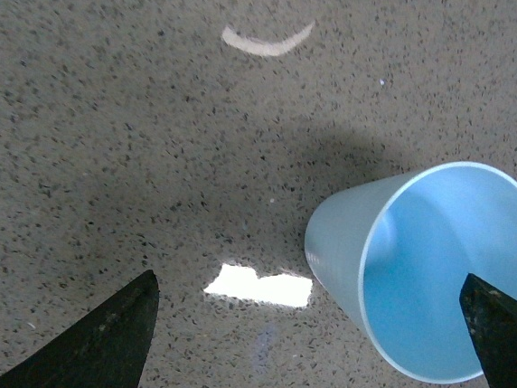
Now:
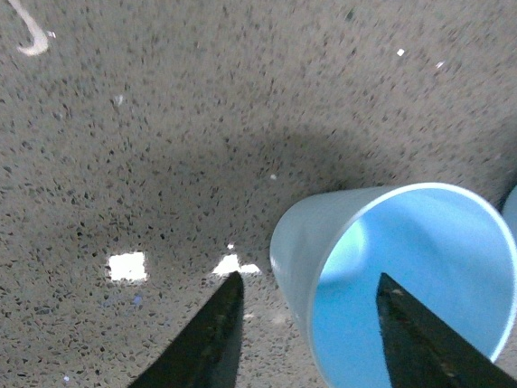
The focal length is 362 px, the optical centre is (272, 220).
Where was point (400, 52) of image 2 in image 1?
out of view
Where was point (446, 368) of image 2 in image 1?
on the gripper
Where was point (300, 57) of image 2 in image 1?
out of view
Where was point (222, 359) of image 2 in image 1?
on the gripper
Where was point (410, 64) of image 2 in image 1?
out of view
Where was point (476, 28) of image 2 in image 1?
out of view
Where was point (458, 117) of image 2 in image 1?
out of view
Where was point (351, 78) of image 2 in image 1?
out of view
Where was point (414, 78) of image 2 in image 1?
out of view
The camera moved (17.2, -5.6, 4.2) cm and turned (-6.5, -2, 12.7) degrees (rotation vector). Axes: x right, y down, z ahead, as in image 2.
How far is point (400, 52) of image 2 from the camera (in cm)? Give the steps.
Same point in image 1: out of view, so can't triangulate
Depth by eye ≈ 19.0 cm
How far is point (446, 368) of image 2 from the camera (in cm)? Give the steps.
Same point in image 1: it moves with the camera, so can't triangulate
Depth by eye ≈ 6.8 cm
